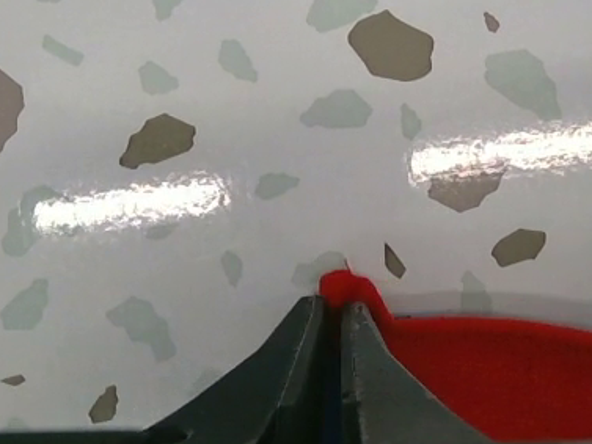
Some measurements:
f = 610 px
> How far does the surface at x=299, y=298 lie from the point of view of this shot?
6.1 in
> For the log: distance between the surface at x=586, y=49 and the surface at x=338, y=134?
2.6 in
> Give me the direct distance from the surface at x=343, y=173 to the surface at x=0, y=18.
3.6 in
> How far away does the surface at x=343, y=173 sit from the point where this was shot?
5.9 in
